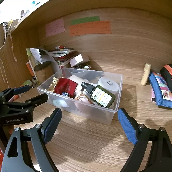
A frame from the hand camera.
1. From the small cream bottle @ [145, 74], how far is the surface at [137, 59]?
Approx. 3.1 inches.
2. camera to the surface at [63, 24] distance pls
Approx. 13.0 inches.
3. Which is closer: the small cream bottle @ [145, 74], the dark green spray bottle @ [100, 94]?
The dark green spray bottle.
